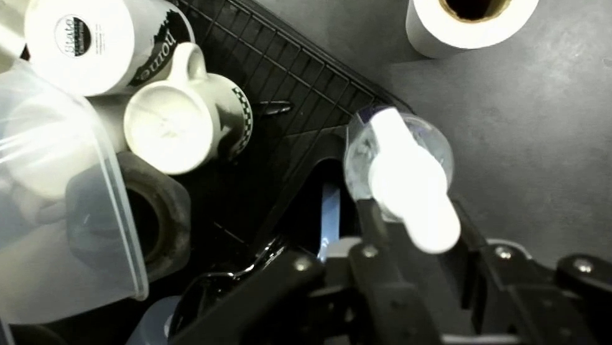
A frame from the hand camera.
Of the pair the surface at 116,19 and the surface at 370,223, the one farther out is the surface at 116,19.
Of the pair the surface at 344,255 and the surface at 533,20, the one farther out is the surface at 533,20.
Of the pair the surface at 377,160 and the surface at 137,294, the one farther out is the surface at 137,294.
